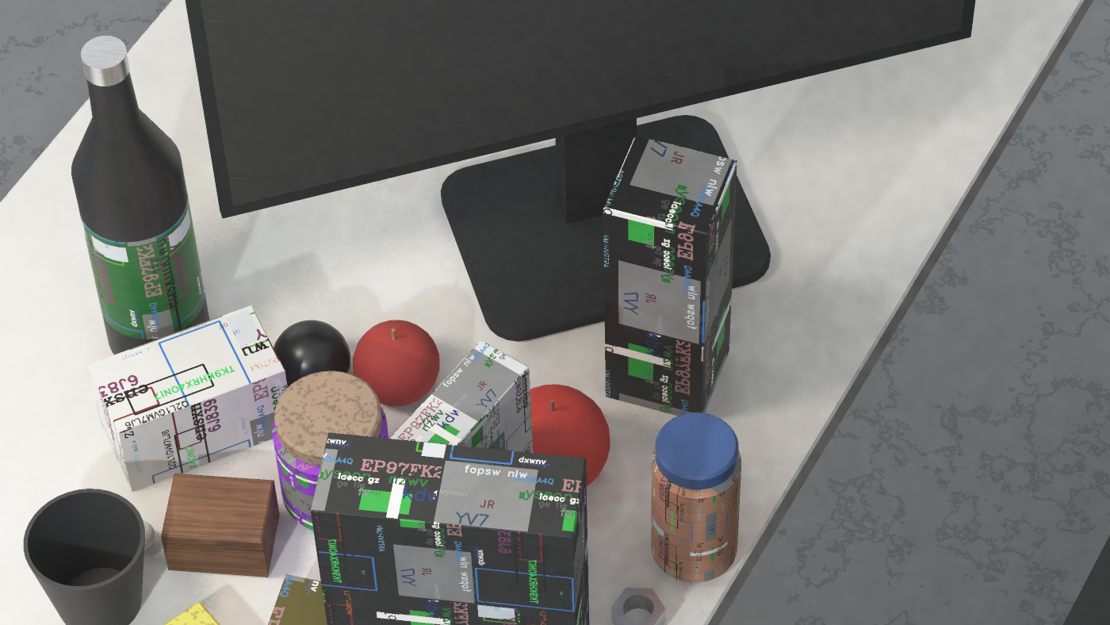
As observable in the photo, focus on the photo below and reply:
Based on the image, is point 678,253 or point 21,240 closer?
point 678,253

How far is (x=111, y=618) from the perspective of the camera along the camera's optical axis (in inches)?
81.77

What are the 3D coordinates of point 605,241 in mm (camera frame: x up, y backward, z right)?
(48, -2074, 34)

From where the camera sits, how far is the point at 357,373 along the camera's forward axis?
218.7 cm

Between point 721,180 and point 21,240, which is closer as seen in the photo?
point 721,180

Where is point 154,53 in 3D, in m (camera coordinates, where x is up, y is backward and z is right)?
(0.205, -2.432, -0.318)

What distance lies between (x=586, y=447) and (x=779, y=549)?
0.833 metres

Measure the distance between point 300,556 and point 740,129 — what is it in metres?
0.505

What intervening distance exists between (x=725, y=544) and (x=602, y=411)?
0.170m

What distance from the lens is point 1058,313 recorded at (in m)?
3.082

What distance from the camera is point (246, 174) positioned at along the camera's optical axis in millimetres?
2139

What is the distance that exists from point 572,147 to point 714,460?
12.55 inches

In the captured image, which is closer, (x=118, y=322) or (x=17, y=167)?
(x=118, y=322)

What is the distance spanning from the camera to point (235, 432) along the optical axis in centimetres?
217.2

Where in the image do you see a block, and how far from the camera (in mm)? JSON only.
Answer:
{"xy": [220, 525], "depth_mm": 2098}

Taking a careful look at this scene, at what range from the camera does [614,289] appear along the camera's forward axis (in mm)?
2112

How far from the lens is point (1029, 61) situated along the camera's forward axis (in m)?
2.408

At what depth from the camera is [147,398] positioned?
2.131m

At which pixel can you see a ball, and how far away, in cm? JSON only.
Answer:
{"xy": [311, 350], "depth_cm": 217.8}
